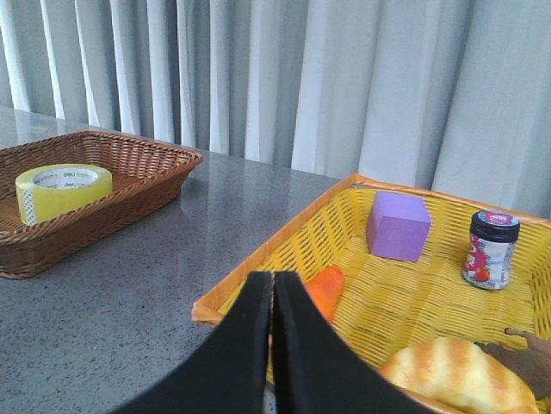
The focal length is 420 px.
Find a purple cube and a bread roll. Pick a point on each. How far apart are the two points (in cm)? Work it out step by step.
Purple cube: at (399, 223), depth ≈ 49.5 cm
Bread roll: at (446, 370), depth ≈ 29.7 cm
Gap across the image ≈ 9.3 cm
Depth gap = 49.5 − 29.7 = 19.8 cm
Distance = √(gap across the image² + depth gap²) = √(9.3² + 19.8²) = 21.9 cm
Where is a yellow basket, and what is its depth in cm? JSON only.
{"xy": [397, 304], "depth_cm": 44.1}
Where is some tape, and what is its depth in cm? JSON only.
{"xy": [50, 190], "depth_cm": 52.2}
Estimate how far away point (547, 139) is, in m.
0.667
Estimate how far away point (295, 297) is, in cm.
9.4
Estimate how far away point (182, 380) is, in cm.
6.5
